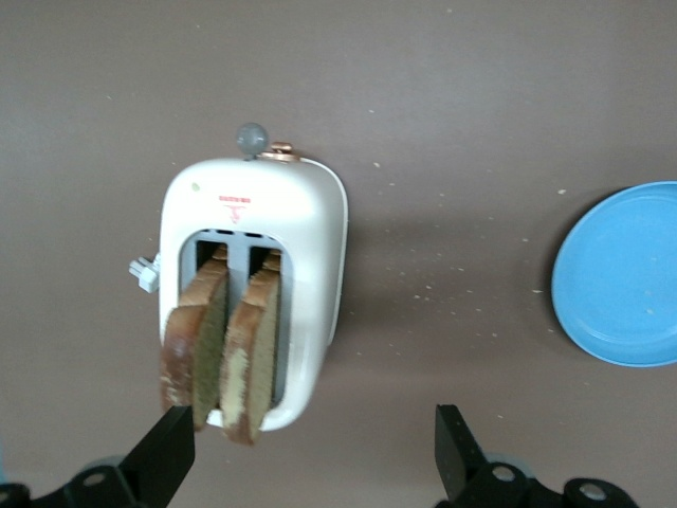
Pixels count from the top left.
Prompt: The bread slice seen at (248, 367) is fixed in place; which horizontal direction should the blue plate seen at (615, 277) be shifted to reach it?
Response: left

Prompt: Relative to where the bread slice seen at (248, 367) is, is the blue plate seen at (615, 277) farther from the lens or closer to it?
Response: farther

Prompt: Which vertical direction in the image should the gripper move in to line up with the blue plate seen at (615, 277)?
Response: up

